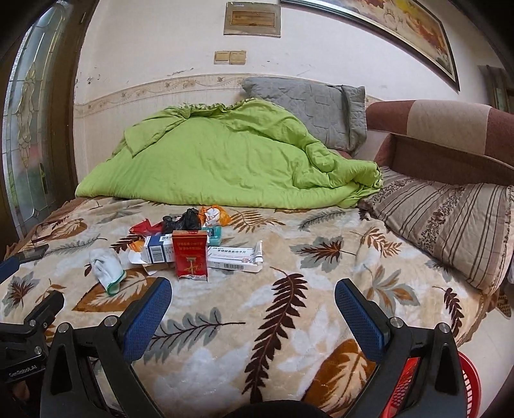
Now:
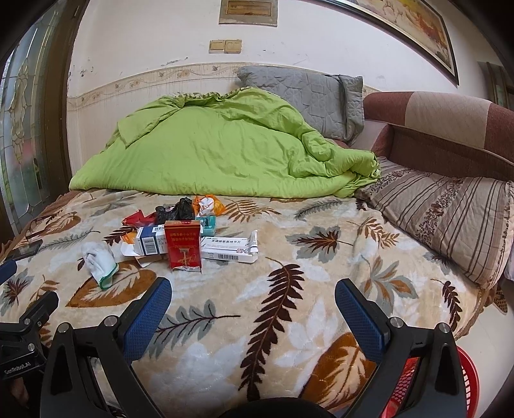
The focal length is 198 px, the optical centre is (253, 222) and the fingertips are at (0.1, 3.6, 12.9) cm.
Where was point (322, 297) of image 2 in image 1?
[324, 305]
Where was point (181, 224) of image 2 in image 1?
[188, 234]
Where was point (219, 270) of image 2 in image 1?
[225, 279]
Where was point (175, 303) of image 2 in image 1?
[181, 309]
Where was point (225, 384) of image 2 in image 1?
[229, 388]
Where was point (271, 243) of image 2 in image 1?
[276, 253]
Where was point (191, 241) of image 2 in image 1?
[198, 250]
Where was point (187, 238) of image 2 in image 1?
[194, 247]
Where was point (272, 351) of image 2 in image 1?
[276, 356]
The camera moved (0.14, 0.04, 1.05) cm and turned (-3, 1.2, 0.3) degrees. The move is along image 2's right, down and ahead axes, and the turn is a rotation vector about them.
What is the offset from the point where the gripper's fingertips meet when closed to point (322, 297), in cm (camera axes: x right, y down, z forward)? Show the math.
Match in image 1: (324, 305)
Lens distortion: too large to triangulate
Estimated depth ≈ 26.3 cm
Right of the camera ≈ 10.1 cm
Down from the camera ≈ 11.0 cm
Offset = (right, down, depth) − fingertips = (10.1, 11.0, 26.3) − (0.1, 3.6, 12.9) = (10.0, 7.4, 13.4) cm
Between the fingers? no
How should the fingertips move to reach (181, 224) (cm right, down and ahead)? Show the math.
Match in image 1: (188, 234)
Lens distortion: small
Corrected for the turn = (188, 234) rotated by (3, -1.2, -0.3) degrees = (184, 224)
Shift in x = 184 − 181 = 3 px, too small to triangulate
Estimated depth ≈ 27.7 cm
Right of the camera ≈ -10.6 cm
Down from the camera ≈ 0.3 cm
Offset = (right, down, depth) − fingertips = (-10.6, 0.3, 27.7) − (0.1, 3.6, 12.9) = (-10.7, -3.3, 14.8) cm
Between the fingers? no
